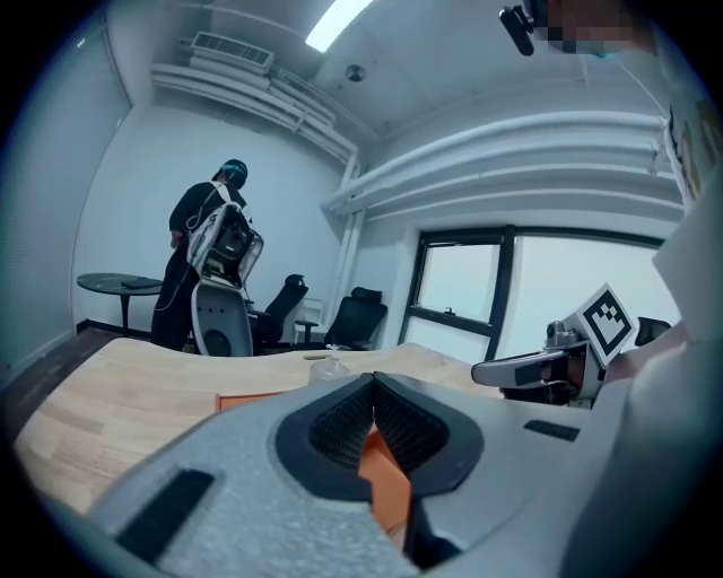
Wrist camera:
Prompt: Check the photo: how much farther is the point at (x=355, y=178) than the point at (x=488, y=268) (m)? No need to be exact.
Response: Roughly 0.8 meters.

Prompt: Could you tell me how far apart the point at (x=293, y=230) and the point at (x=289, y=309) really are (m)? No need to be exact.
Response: Roughly 1.0 meters.

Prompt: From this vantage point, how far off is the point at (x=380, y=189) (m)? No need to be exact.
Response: Roughly 1.5 meters.

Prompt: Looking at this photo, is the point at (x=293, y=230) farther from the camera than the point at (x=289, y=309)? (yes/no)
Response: Yes.

